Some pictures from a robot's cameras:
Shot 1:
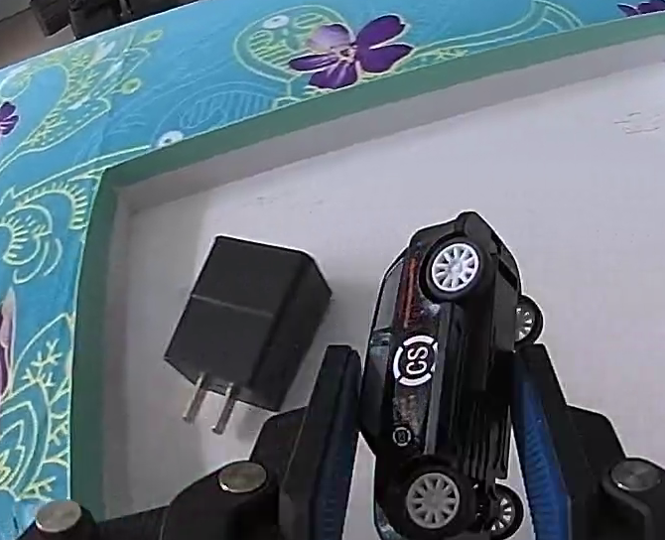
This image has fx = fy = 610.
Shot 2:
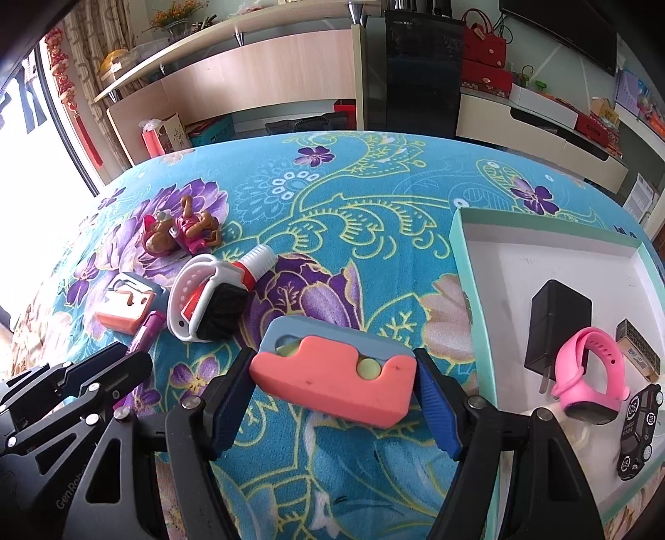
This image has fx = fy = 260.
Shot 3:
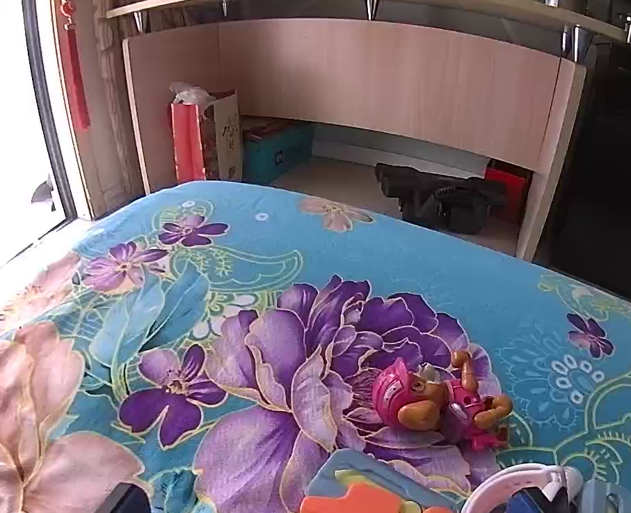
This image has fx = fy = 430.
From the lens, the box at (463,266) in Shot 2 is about 139 millimeters away.
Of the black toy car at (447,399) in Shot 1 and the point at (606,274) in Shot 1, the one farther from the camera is the point at (606,274) in Shot 1.
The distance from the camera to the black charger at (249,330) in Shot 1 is 200 millimeters.
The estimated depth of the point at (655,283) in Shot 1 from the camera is 200 millimeters.
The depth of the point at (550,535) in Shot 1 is 77 millimeters.
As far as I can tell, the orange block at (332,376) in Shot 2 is 98 millimeters from the camera.
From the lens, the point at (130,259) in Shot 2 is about 200 millimeters away.
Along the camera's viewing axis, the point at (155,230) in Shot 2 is 178 millimeters out.
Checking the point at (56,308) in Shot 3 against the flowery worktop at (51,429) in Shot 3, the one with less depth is the flowery worktop at (51,429) in Shot 3.
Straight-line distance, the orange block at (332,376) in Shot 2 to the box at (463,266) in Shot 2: 102 millimeters.
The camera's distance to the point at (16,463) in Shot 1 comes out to 224 millimeters.
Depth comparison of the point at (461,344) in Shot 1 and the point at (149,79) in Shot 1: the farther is the point at (149,79) in Shot 1.
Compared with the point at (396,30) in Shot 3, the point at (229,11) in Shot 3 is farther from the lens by 294 millimeters.
